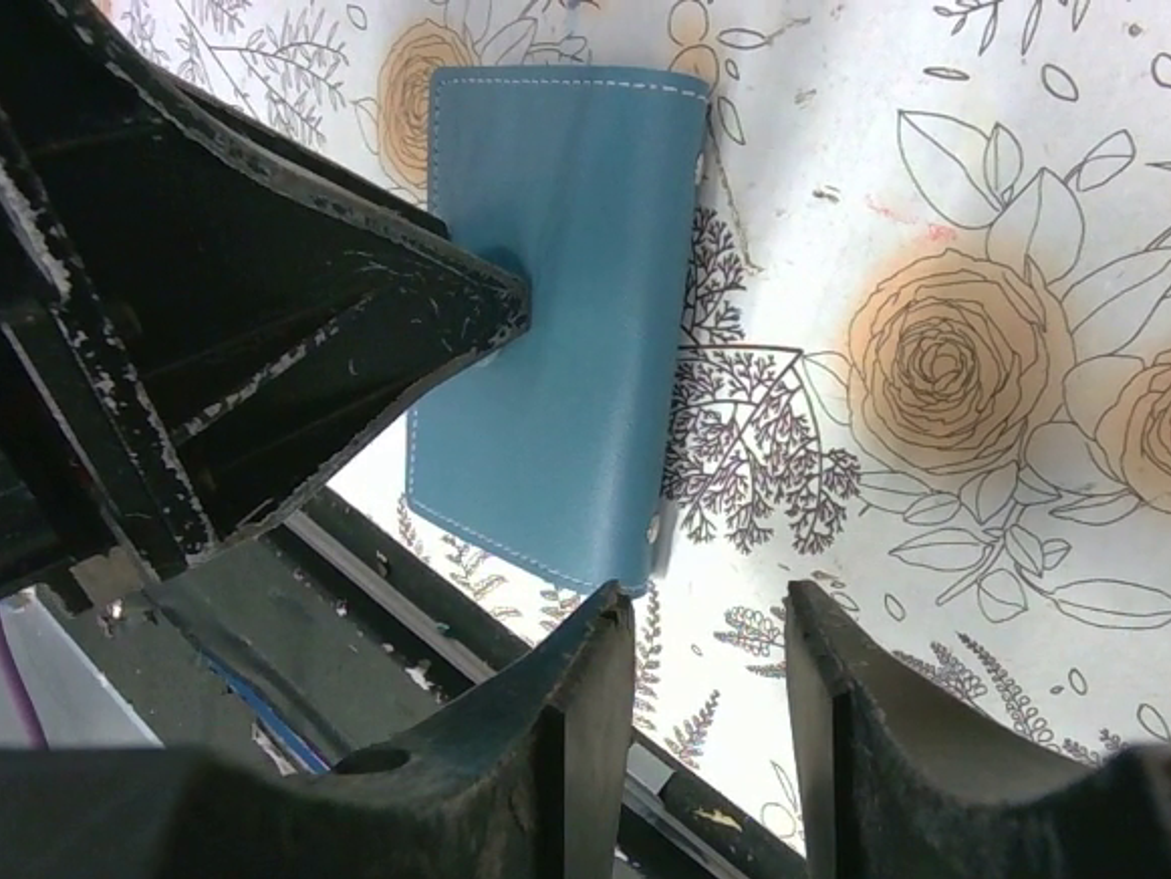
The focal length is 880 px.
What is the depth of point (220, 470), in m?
0.142
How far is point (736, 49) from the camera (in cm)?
16.6
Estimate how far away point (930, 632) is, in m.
0.163
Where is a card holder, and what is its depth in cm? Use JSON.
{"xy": [559, 303], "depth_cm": 18.2}
